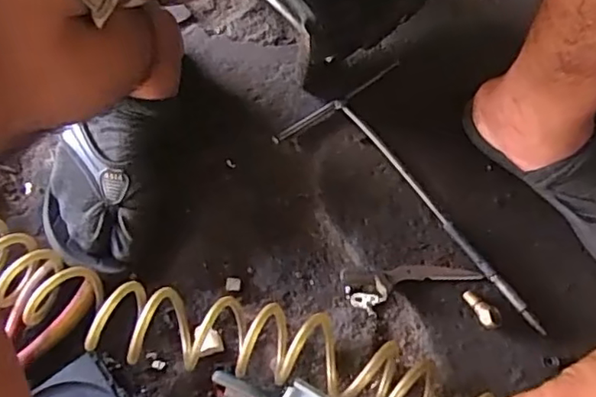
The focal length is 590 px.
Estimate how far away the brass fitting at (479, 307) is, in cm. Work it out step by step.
Endpoints: (468, 290), (495, 329)
Real size: about 4.5 cm
Size in the image = sqrt((495 - 468)^2 + (329 - 290)^2) = 47 px
Depth = focal length * real size / size in the image = 590 * 4.5 / 47 = 56.5 cm
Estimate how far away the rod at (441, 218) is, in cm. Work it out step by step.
Endpoints: (337, 101), (546, 336)
Real size: about 32.0 cm
Size in the image = sqrt((546 - 337)^2 + (336 - 101)^2) = 314 px
Depth = focal length * real size / size in the image = 590 * 32.0 / 314 = 60.1 cm
